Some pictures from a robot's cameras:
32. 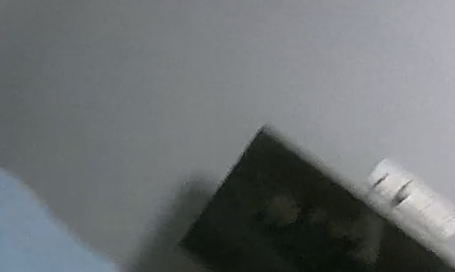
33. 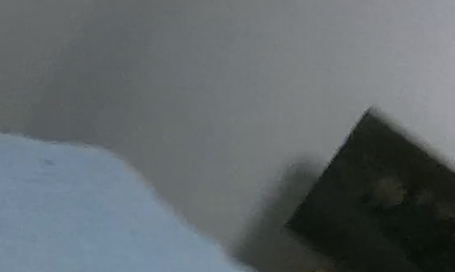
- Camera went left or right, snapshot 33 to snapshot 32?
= right
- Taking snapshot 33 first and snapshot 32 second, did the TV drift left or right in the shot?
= left
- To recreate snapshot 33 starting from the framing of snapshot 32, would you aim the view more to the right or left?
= left
